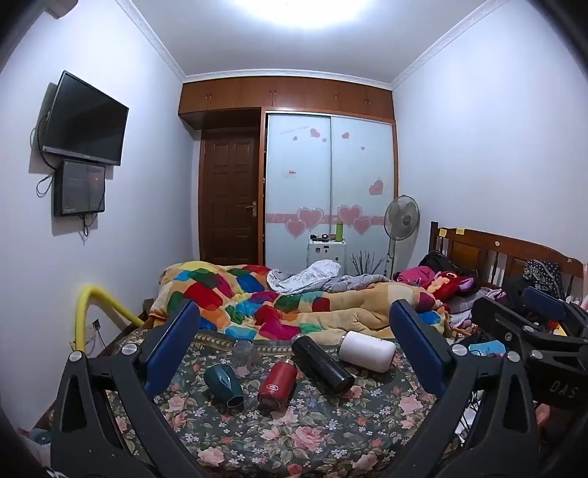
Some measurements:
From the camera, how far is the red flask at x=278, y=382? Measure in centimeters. 38.6
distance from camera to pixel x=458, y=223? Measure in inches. 54.3
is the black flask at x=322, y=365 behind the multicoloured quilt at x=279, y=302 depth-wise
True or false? False.
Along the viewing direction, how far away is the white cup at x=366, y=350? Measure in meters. 0.464
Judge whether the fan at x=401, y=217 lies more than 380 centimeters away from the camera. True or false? False.
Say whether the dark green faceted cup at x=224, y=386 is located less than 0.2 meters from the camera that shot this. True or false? False.
